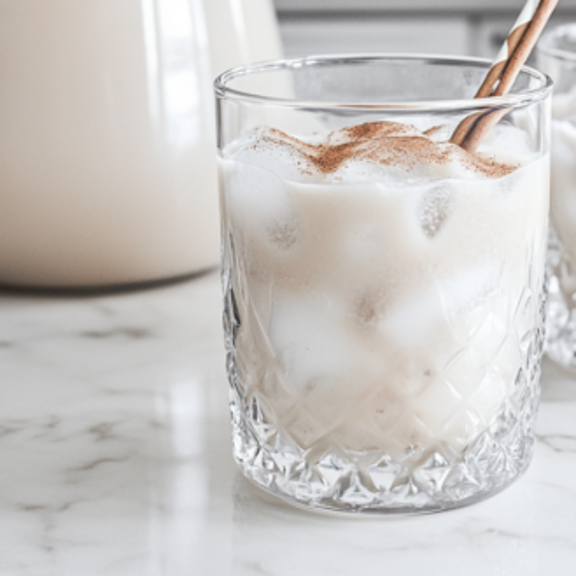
The camera is separated from the white and brown straw @ (520, 41) by 458mm.
The depth of the horchata drink @ (382, 279) is 442mm.
Of the spot at pixel (142, 20) and the spot at pixel (513, 245), nearest the camera position is the spot at pixel (513, 245).
Measured in 3D, the distance from the spot at pixel (142, 20) to the white and brown straw @ (520, 41) is 127mm.
Measured from the camera, the spot at pixel (244, 414) is 457mm away.
The depth of the spot at pixel (238, 282) is 456mm.
